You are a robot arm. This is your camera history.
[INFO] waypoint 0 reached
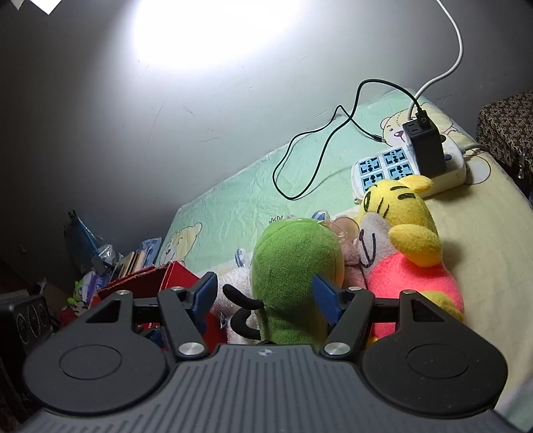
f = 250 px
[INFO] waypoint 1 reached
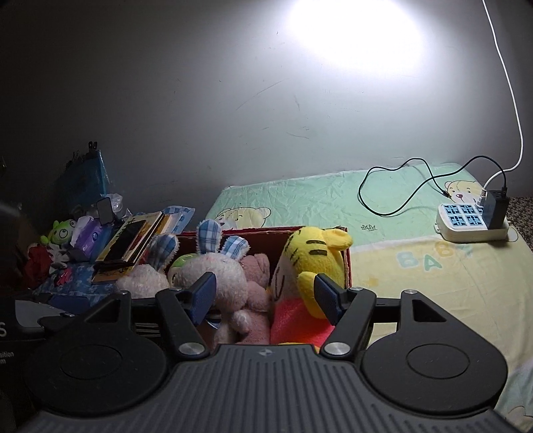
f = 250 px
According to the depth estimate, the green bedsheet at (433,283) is 0.332m from the camera.
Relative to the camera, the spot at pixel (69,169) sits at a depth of 0.763m.
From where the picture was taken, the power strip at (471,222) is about 0.368m away.
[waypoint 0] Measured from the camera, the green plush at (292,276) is 0.170m away.
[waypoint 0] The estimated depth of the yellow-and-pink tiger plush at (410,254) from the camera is 0.161m.
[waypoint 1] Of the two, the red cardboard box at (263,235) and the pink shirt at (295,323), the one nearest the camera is the pink shirt.
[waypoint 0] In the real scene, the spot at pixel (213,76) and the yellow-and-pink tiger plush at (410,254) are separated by 0.565m, point to point.
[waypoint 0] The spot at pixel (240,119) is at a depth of 0.597m.
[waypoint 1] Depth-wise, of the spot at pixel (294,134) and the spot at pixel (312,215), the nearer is the spot at pixel (312,215).
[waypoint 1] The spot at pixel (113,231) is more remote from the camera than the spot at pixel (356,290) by 0.601m.
